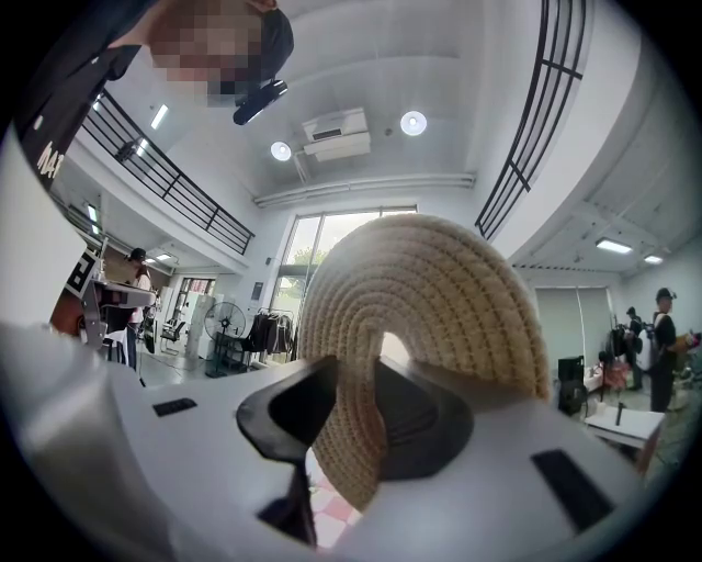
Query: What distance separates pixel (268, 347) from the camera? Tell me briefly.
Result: In this image, the depth of pixel (268, 347) is roughly 2.8 m.
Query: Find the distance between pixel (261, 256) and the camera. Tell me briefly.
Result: Pixel (261, 256) lies at roughly 4.2 m from the camera.
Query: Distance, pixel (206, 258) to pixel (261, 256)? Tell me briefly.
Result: A straight line from pixel (206, 258) to pixel (261, 256) would be 1.5 m long.
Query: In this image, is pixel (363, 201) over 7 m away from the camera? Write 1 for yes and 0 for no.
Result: 0
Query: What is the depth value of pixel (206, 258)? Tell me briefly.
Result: Pixel (206, 258) is at a depth of 3.4 m.
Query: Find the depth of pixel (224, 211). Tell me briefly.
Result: Measured from the camera, pixel (224, 211) is 3.5 m away.
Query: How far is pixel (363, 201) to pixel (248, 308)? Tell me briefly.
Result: The real-world distance between pixel (363, 201) and pixel (248, 308) is approximately 4.0 m.
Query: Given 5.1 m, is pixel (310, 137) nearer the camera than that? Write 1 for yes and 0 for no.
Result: 1
